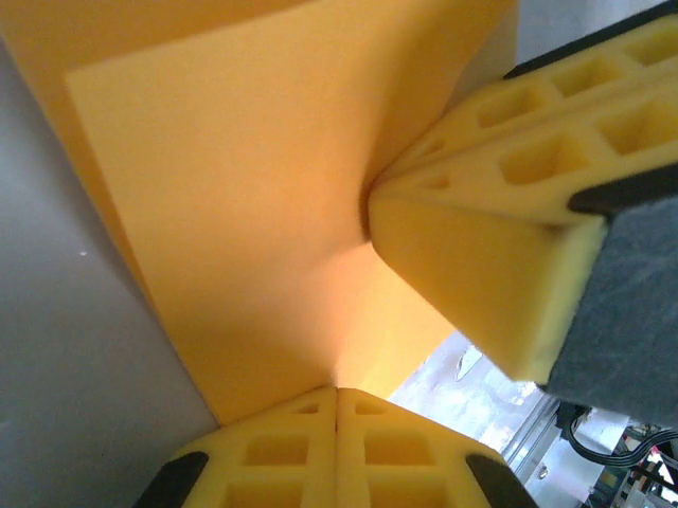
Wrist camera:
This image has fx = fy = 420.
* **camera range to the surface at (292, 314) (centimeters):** 8
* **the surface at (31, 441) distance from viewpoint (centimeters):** 5
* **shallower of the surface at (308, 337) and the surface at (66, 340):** surface at (66, 340)
